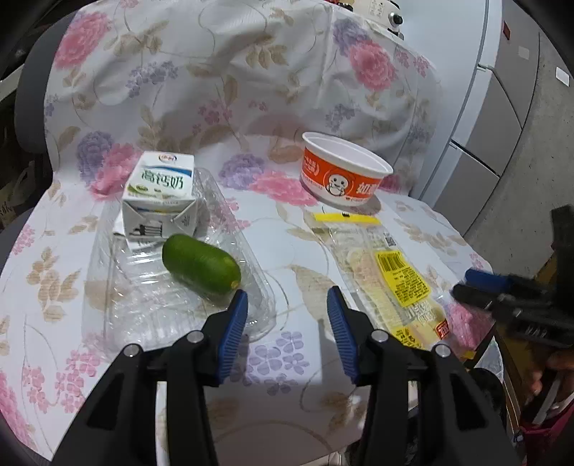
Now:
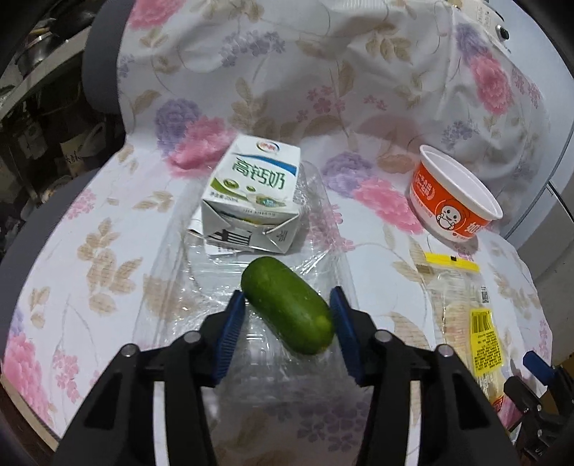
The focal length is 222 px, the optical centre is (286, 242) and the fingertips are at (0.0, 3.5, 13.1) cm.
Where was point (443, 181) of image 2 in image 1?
[324, 156]
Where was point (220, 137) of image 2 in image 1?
[131, 160]
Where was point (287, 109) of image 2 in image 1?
[183, 125]
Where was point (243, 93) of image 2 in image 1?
[146, 118]
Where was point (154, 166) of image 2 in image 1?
[80, 196]
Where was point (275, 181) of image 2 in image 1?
[175, 183]
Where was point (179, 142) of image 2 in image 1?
[98, 171]
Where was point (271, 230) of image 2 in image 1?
[177, 216]
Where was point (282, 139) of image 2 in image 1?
[182, 152]
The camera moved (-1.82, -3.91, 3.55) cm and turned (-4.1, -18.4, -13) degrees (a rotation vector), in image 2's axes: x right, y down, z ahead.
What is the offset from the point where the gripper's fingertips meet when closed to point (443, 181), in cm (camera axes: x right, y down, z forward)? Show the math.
Match in image 1: (324, 156)
Lens distortion: too large to triangulate
Depth by eye ≈ 18.6 cm
Right of the camera ≈ 16.8 cm
Down from the camera ≈ -6.4 cm
Offset = (right, down, depth) - fingertips = (16.8, -6.4, 18.6) - (0.0, 3.5, 13.1) = (16.8, -9.9, 5.5) cm
Is that point where the fingertips would close? no
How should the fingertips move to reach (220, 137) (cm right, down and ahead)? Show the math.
Match in image 1: (131, 160)
Lens distortion: too large to triangulate
Depth by eye ≈ 24.5 cm
Right of the camera ≈ -8.1 cm
Down from the camera ≈ -13.0 cm
Offset = (right, down, depth) - fingertips = (-8.1, -13.0, 24.5) - (0.0, 3.5, 13.1) = (-8.1, -16.5, 11.4) cm
Is that point where the fingertips would close? no
